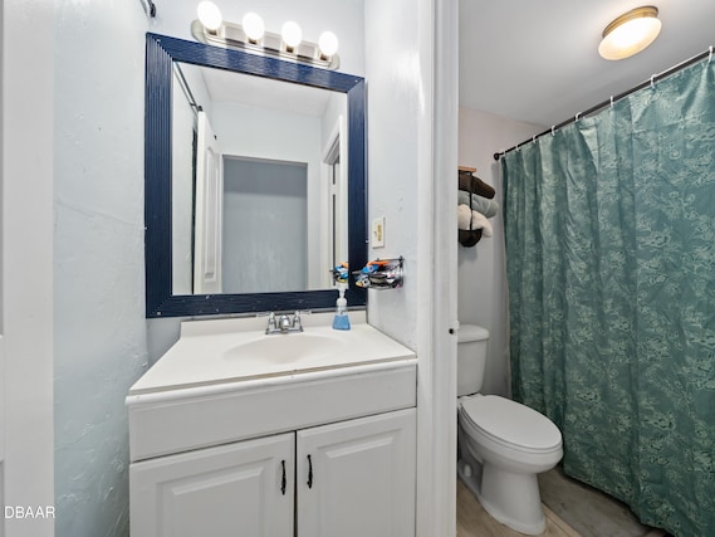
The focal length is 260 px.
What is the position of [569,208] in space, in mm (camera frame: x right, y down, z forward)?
(1126, -319, 1410)

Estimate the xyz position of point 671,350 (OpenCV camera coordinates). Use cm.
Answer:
(125, 33, 106)

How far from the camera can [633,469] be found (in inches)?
45.8

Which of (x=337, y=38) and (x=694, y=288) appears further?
(x=337, y=38)

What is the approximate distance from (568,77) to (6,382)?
2.28 metres

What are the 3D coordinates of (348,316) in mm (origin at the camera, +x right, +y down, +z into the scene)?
(-42, 226, 1245)

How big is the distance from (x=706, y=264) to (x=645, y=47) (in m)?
0.99

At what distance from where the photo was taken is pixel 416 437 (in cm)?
85

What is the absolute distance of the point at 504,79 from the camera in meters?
1.49

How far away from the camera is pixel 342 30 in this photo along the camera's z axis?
1286 millimetres

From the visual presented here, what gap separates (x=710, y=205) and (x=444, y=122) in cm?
106

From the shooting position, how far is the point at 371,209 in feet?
4.04

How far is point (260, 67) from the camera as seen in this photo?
115 cm

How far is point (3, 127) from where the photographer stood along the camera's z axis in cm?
34

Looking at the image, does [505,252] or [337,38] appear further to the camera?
[505,252]

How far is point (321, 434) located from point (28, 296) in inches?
26.6

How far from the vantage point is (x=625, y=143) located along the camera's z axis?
1207mm

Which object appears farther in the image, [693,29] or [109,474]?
[693,29]

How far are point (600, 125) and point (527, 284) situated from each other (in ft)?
2.87

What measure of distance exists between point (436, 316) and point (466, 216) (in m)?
0.99

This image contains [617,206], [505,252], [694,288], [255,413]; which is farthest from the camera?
[505,252]

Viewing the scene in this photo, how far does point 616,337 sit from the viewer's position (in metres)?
1.24

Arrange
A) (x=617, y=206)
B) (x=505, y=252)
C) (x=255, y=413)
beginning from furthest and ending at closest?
(x=505, y=252) > (x=617, y=206) > (x=255, y=413)
